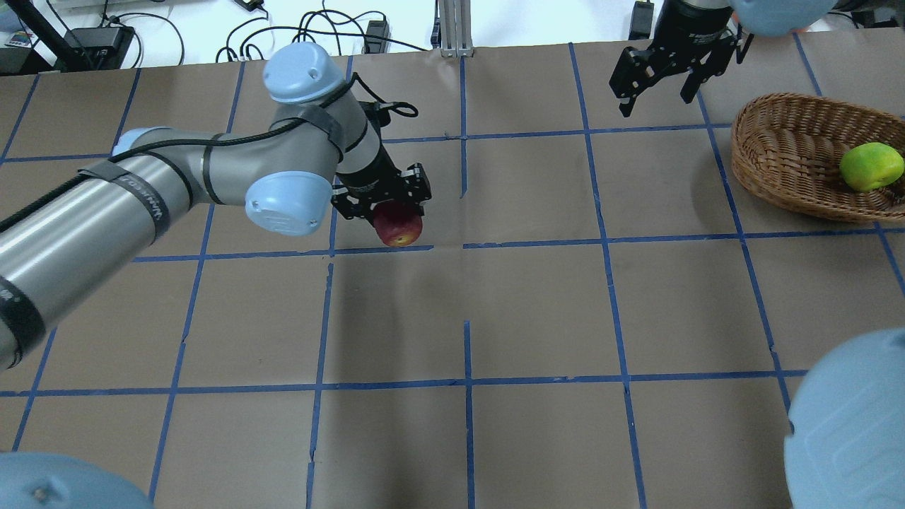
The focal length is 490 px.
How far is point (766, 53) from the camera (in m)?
1.033
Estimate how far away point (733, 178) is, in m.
0.908
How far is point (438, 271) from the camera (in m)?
0.868
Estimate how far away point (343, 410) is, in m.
0.777
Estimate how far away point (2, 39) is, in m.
1.295
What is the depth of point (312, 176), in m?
0.486
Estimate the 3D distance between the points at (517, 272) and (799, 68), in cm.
73.0
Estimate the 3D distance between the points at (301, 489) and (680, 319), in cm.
65.3
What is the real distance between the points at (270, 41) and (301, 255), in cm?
65.4
